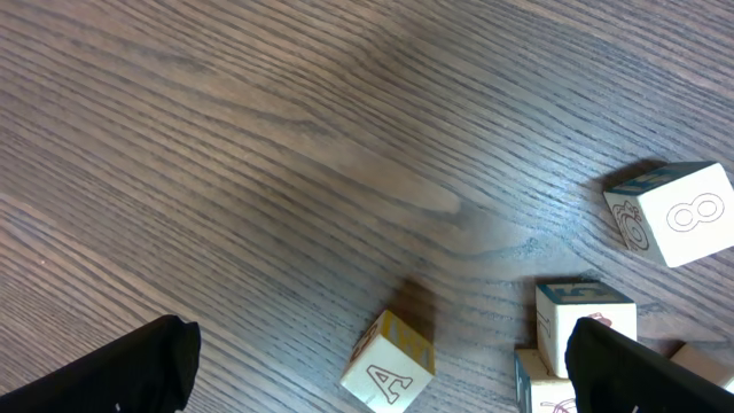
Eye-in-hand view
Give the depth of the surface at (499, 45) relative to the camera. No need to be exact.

Looks like 17 cm.

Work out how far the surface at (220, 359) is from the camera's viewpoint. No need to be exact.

21 cm.

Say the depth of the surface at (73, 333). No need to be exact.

Around 22 cm.

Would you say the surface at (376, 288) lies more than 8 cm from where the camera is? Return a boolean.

true

